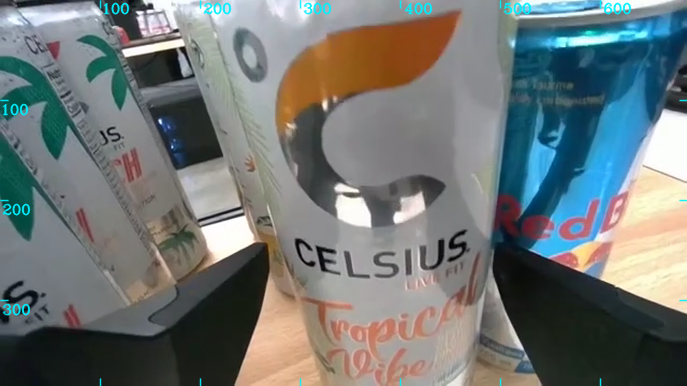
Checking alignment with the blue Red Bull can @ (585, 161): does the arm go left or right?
Right
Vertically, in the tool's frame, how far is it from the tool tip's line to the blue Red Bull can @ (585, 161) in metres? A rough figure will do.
0.03 m up
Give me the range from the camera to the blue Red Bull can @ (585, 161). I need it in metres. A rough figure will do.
0.08 m
